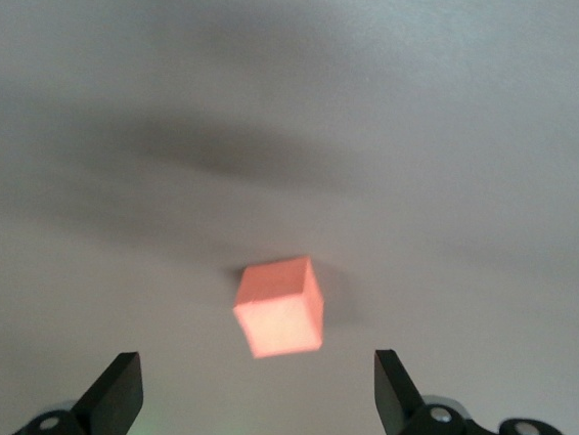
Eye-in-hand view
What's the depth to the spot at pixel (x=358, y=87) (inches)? 11.9 in
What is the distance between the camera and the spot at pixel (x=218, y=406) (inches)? 19.3 in
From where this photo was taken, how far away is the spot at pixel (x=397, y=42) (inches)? 11.3 in
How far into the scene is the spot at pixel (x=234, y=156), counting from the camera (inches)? 13.3 in
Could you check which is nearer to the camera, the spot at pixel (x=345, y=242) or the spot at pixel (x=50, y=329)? The spot at pixel (x=345, y=242)
